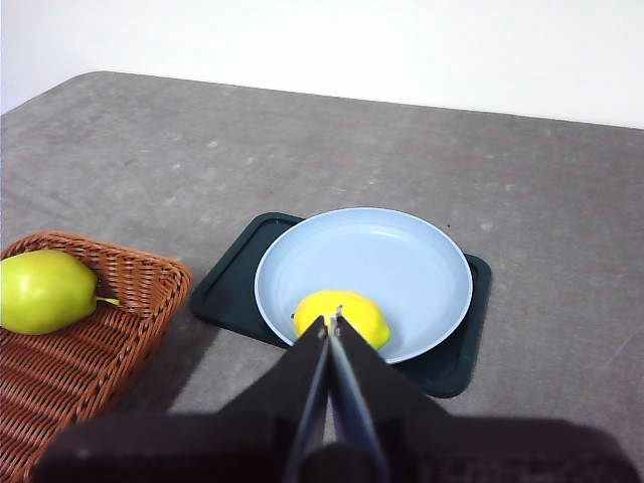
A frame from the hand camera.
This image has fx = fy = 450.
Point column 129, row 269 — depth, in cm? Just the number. 41.7
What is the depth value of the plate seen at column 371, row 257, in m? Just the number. 0.462
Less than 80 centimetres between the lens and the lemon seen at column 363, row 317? yes
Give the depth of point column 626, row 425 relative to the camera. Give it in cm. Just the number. 33.3
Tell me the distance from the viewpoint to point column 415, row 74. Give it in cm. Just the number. 70.8
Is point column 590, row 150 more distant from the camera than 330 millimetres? yes
